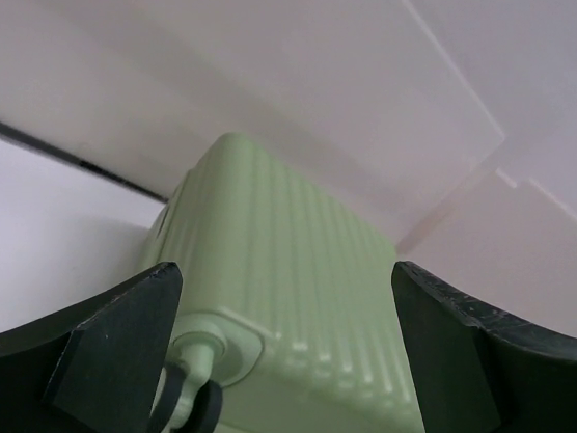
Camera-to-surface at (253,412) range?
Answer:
About 35.5 cm.
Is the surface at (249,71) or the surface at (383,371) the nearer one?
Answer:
The surface at (383,371).
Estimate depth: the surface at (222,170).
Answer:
About 50.7 cm.
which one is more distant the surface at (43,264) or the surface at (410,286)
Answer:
The surface at (43,264).
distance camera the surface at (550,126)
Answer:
About 94.2 cm.
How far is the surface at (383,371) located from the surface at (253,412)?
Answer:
About 14.8 cm.
